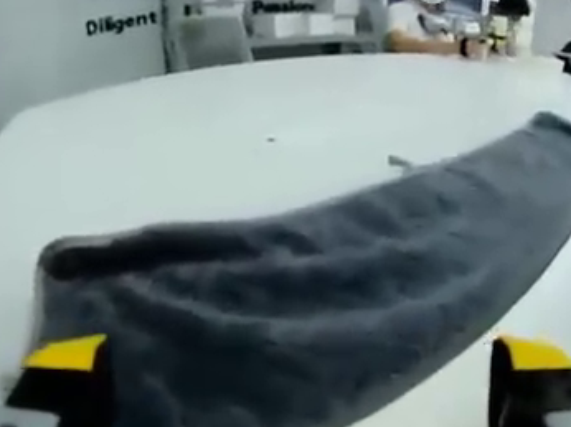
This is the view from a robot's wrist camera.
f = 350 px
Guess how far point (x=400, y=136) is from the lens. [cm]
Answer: 44.6 cm.
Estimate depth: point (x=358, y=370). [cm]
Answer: 15.8 cm.
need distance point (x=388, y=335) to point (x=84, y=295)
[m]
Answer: 0.180 m.
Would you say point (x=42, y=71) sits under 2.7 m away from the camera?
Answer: Yep.
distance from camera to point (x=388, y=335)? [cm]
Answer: 17.1 cm.
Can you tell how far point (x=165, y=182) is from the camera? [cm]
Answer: 35.8 cm.
